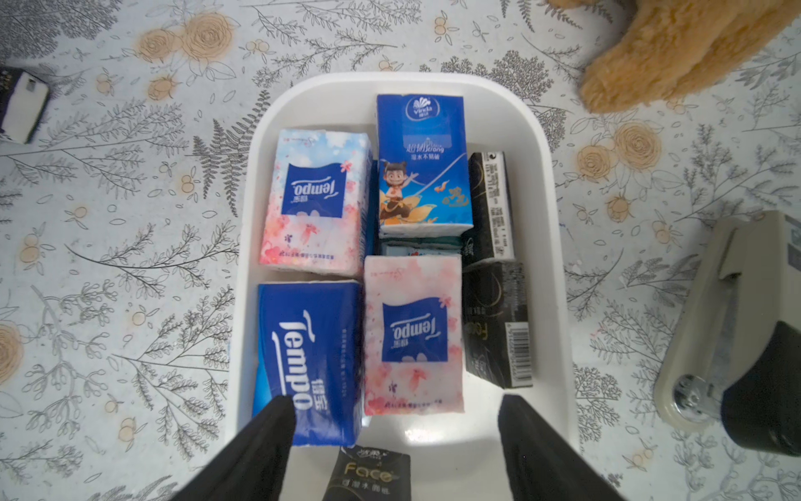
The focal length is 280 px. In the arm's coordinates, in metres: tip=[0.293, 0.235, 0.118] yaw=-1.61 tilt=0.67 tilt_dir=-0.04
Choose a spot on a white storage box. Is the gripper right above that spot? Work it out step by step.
White storage box: at (551, 243)
Spot straight below the gripper: (398, 382)
Error right in the image ≈ 0.080 m
Error up in the image ≈ 0.064 m
Image right, in the arm's axes = (cos(yaw), sin(yaw)) = (cos(-1.61), sin(-1.61)) = (-0.039, -0.999)
Image up, in the arm's axes = (-sin(yaw), cos(yaw)) = (0.999, -0.039)
Move = error right × image right + error up × image up = 0.080 × (-0.039, -0.999) + 0.064 × (0.999, -0.039) = (0.061, -0.082) m
Target = tip + move = (0.293, 0.235) + (0.061, -0.082) = (0.354, 0.153) m
Length of the move = √(0.061² + (-0.082)²) = 0.102 m
Lined up (within 0.02 m)? 0.102 ≥ 0.02, so no
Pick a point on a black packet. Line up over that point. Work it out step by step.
Black packet: at (368, 474)
Spot straight below the gripper: (398, 382)
Error right in the image ≈ -0.016 m
Error up in the image ≈ -0.050 m
Image right, in the arm's axes = (cos(yaw), sin(yaw)) = (cos(-1.61), sin(-1.61)) = (-0.039, -0.999)
Image up, in the arm's axes = (-sin(yaw), cos(yaw)) = (0.999, -0.039)
Move = error right × image right + error up × image up = -0.016 × (-0.039, -0.999) + (-0.050) × (0.999, -0.039) = (-0.049, 0.018) m
Target = tip + move = (0.293, 0.235) + (-0.049, 0.018) = (0.244, 0.253) m
Length of the move = √((-0.049)² + 0.018²) = 0.052 m
Already lined up (within 0.02 m)? 0.052 ≥ 0.02, so no
